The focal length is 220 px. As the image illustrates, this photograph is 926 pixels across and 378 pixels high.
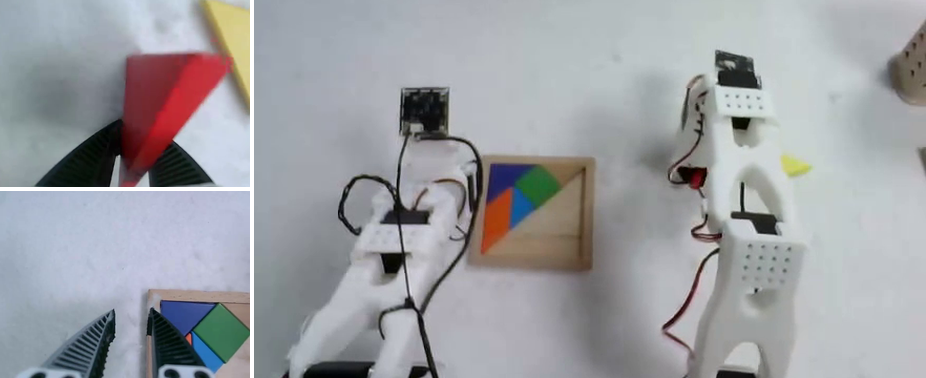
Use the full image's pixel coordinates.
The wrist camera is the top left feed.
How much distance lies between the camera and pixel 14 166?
14.4 centimetres

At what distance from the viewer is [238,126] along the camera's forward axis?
112mm

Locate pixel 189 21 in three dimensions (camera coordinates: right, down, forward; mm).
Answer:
(26, -29, 89)

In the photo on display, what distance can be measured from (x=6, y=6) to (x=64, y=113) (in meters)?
0.056

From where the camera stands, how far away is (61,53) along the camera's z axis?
0.102 m

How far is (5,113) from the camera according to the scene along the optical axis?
0.123m

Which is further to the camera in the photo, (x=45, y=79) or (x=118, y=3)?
(x=45, y=79)

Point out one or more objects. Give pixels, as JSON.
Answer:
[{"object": "red triangle", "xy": [164, 107]}]

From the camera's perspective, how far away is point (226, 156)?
123mm

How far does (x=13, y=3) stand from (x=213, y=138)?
11.6 cm

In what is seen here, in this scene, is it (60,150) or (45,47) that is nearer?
(45,47)

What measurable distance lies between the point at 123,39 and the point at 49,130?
0.068m

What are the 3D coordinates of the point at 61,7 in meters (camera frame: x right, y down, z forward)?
(-0.026, -0.036, 0.092)

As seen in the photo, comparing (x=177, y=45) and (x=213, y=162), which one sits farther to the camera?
(x=213, y=162)

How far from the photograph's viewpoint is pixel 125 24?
0.092m

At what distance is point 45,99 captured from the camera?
4.55 inches

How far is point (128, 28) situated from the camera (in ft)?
0.304

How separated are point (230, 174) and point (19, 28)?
13.7 cm
